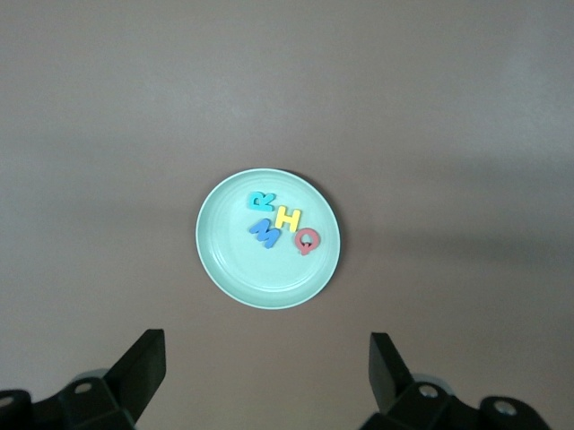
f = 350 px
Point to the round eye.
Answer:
no round eye in view
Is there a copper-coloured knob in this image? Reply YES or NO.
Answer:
NO
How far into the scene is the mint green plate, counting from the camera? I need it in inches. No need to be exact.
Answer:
approximately 20 inches
